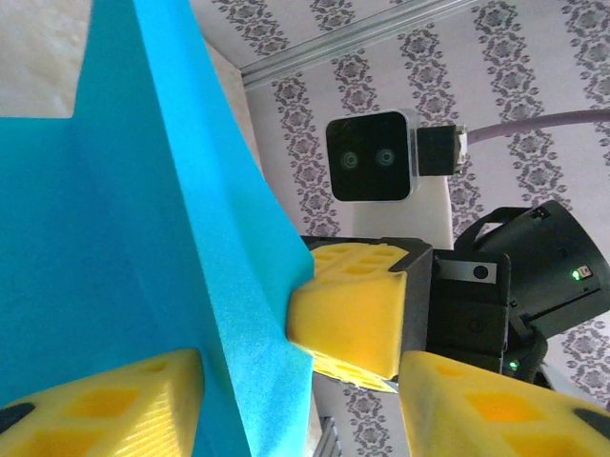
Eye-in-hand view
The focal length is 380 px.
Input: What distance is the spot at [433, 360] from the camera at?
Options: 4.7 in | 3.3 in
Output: 3.3 in
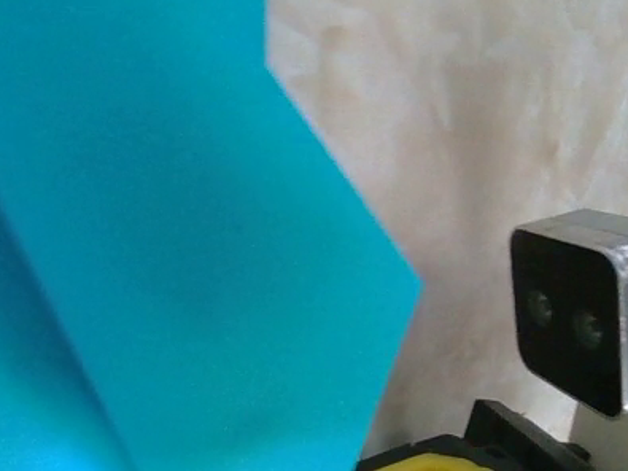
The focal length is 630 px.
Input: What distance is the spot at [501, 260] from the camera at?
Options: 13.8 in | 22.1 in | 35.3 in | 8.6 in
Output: 8.6 in
